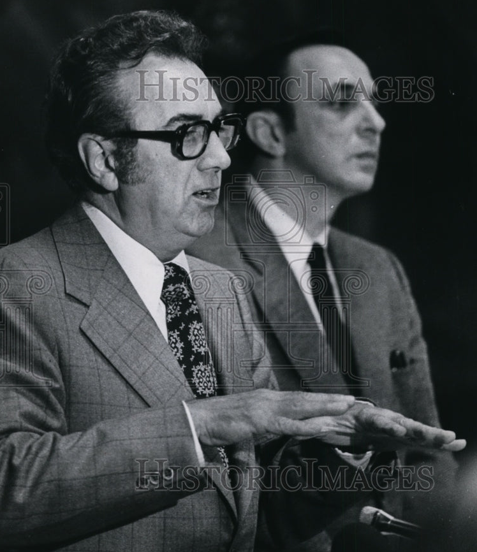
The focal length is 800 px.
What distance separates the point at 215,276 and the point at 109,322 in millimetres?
485

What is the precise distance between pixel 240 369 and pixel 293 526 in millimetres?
699

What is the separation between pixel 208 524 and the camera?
320cm

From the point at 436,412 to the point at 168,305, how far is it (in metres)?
1.23

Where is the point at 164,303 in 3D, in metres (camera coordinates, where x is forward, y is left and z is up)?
(3.28, 0.30, -0.11)

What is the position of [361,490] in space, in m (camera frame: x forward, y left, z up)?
(3.37, -0.52, -0.91)

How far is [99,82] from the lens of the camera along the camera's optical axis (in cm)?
321

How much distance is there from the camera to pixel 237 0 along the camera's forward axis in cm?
336

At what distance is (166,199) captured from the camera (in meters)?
3.26

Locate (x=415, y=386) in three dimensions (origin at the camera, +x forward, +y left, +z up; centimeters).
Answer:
(340, -75, -47)

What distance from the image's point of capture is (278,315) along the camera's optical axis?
11.0 ft

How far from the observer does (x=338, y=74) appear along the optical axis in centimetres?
338

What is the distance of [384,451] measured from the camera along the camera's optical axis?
11.0 feet

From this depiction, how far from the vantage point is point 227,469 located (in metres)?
3.26

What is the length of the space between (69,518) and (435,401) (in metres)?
1.58

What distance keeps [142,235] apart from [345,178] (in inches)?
35.2

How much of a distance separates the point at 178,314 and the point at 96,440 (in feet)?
1.96

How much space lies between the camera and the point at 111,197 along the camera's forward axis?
128 inches
